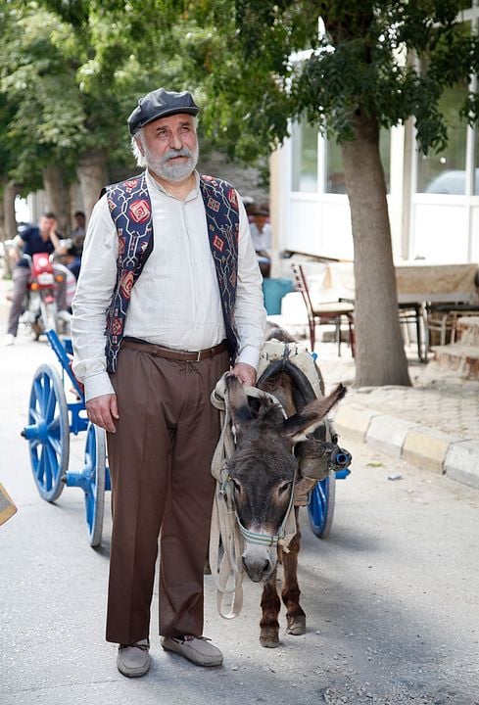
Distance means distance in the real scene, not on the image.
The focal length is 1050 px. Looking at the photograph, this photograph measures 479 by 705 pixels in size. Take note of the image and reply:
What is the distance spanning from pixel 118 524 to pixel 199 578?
450mm

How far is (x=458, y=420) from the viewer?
27.8 ft

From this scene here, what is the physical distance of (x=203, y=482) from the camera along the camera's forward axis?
4.45m

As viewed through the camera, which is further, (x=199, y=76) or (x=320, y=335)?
(x=320, y=335)

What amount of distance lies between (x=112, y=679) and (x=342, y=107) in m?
5.50

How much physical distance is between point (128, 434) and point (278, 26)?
619 centimetres

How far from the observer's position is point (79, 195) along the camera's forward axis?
30.3 meters

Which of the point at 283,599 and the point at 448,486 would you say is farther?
the point at 448,486

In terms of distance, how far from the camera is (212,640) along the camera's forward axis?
15.5ft

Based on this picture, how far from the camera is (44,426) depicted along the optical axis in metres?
7.04

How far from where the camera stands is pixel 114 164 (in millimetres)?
26656

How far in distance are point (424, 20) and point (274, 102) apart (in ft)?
4.96

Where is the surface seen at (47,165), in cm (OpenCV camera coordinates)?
(-454, -441, 2488)

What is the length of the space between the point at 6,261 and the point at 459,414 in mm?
18850

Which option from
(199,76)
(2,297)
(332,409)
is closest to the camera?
(332,409)

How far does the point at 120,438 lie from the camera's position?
169 inches

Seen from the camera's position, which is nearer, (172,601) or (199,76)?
(172,601)

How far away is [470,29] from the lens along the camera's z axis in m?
12.6

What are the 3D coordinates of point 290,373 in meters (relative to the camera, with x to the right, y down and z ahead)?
(0.23, 0.10, 4.82)

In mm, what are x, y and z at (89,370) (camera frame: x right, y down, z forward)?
(-603, 73, 4230)

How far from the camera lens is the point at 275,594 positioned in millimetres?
4680

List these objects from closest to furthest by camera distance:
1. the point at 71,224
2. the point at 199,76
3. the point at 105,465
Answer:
1. the point at 105,465
2. the point at 199,76
3. the point at 71,224

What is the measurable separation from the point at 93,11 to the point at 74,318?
705 centimetres
